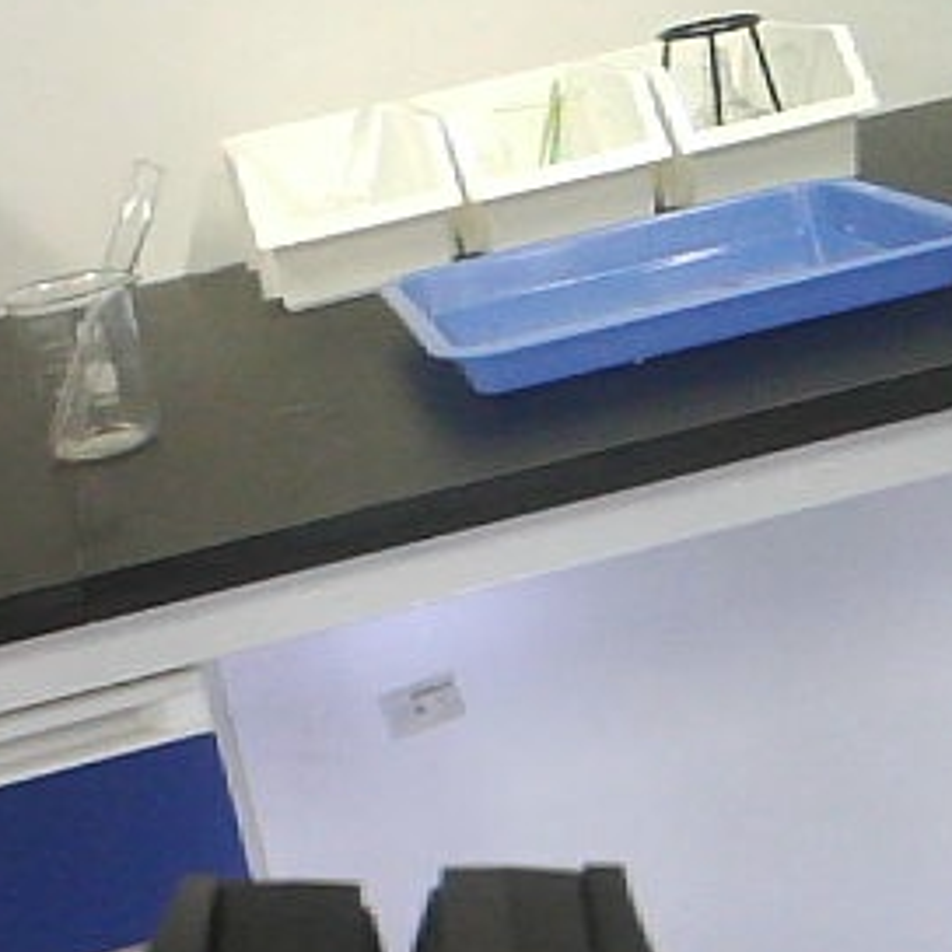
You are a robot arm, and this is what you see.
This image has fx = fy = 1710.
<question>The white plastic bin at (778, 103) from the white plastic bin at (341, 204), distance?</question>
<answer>~0.364 m</answer>
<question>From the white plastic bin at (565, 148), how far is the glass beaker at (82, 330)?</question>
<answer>~0.509 m</answer>
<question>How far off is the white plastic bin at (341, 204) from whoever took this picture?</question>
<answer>~1.438 m</answer>
